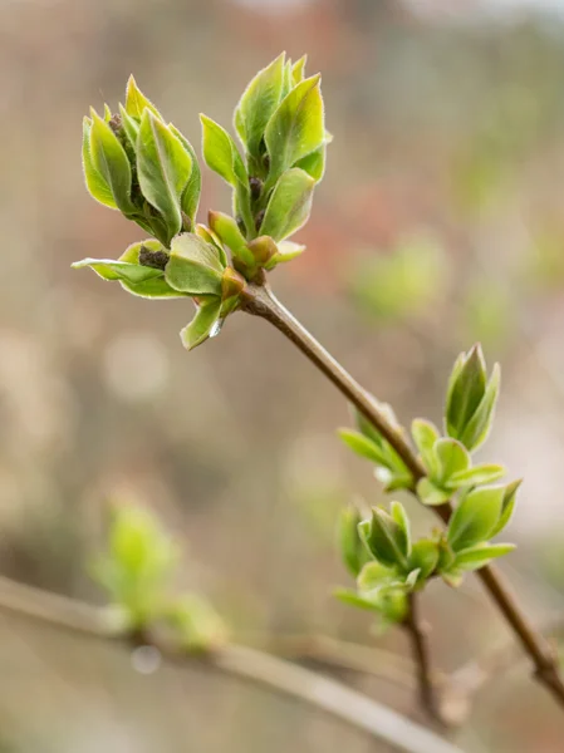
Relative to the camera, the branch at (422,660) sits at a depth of 223mm.
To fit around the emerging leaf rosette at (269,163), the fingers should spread 18mm.
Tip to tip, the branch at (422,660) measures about 27mm.
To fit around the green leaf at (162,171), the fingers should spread 7mm.
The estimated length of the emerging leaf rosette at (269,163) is 34mm.
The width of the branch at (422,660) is 3mm.
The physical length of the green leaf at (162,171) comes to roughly 19mm.
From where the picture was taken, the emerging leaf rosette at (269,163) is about 168mm away.
